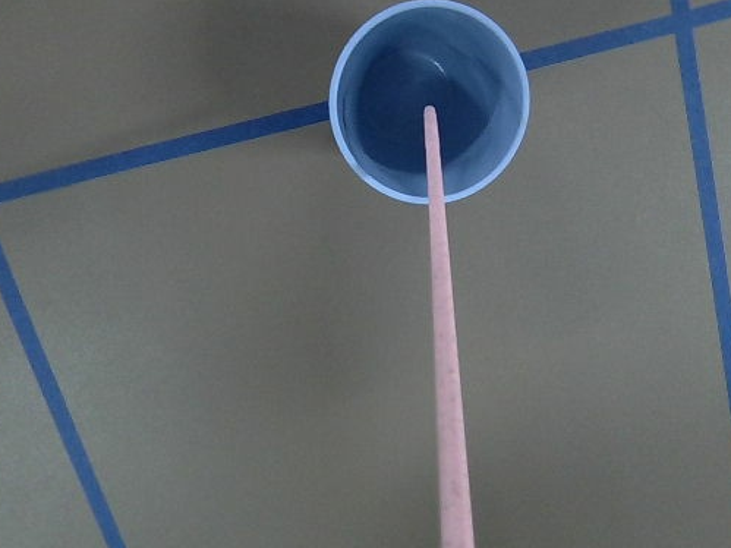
Looking through the camera, the spot at x=689, y=95 is about 363 millimeters away.
The spot at x=639, y=139 is at a depth of 370 millimeters.
In camera coordinates, the spot at x=235, y=44 has a depth of 353 millimeters.
The camera is separated from the spot at x=245, y=308 by 391 millimeters.
Compared with the spot at x=504, y=145, the spot at x=101, y=176 is farther from the lens by 95 millimeters.
The scene depth at the spot at x=142, y=371 is 399 millimeters.
